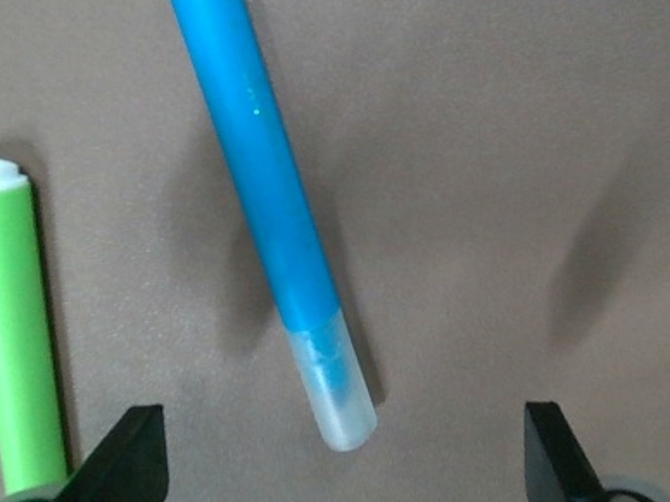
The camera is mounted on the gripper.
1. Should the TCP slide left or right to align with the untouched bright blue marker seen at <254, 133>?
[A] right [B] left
B
